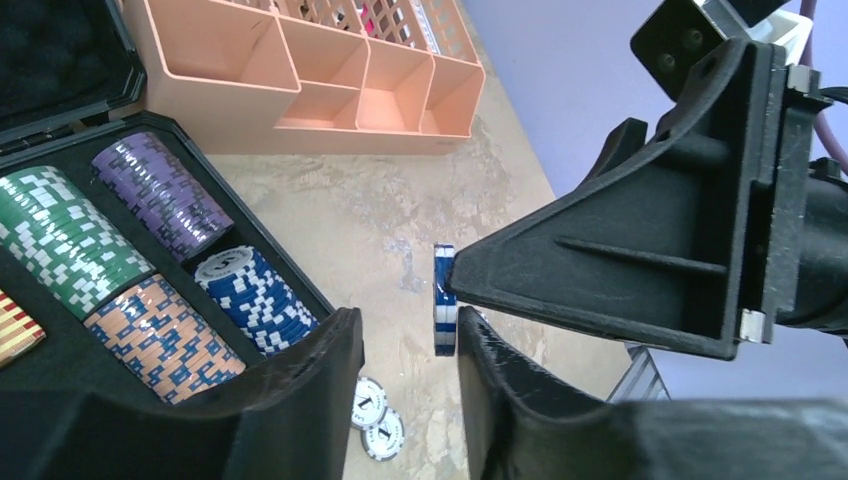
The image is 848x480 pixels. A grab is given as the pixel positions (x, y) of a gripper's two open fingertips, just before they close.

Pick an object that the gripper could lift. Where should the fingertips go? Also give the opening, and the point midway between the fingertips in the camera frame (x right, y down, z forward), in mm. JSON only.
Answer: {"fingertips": [[88, 141], [234, 245]], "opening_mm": 90, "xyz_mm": [-149, -27, 240]}

